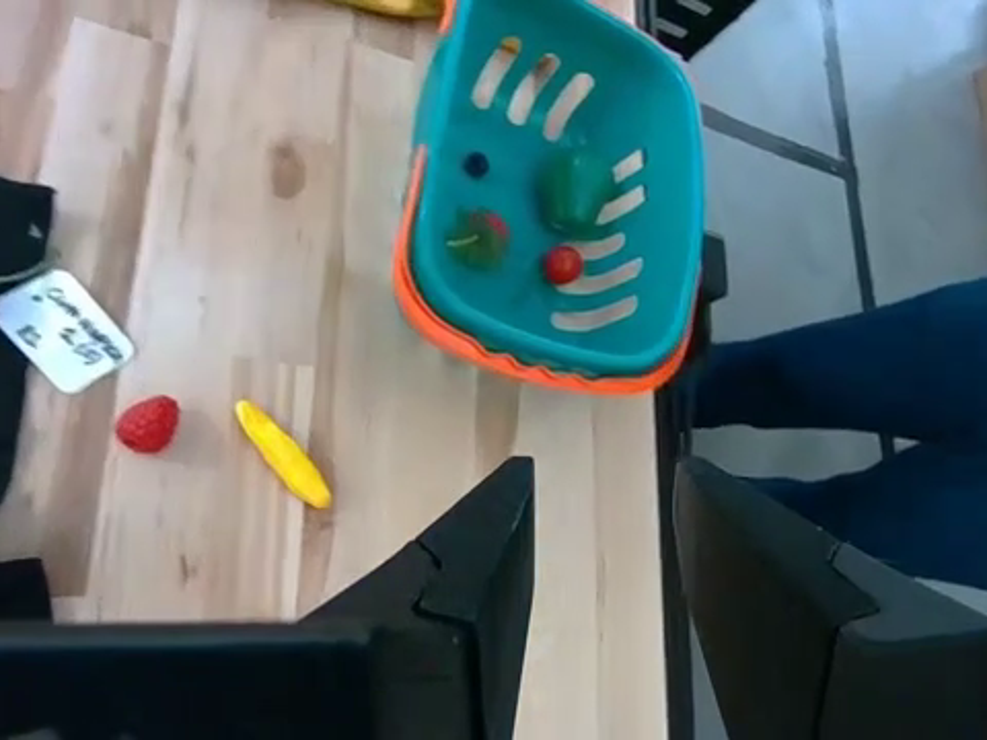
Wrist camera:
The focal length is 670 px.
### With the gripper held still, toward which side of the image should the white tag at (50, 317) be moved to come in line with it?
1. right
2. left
1

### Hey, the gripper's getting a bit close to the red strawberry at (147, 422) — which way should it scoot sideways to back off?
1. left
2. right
2

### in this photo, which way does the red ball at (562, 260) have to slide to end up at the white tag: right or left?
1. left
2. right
1

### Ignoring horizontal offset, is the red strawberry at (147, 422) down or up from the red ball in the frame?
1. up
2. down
2

